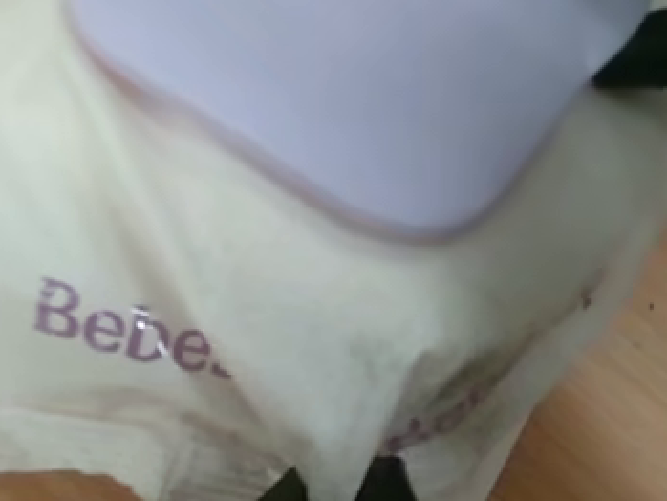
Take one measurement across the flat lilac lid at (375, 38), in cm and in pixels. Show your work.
Actual size ≈ 8.3 cm
Edge pixels: (83, 38), (627, 38)
Apparent size = 627 - 83 = 544 px
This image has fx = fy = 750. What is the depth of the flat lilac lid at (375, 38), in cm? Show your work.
Depth = focal length * actual size / apparent size = 750 * 8.3 / 544 = 11.4 cm
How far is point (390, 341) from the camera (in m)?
0.098
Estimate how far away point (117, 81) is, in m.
0.096
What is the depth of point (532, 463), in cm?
16.6
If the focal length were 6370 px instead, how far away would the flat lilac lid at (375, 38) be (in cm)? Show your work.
Depth = focal length * actual size / apparent size = 6370 * 8.3 / 544 = 97.2 cm
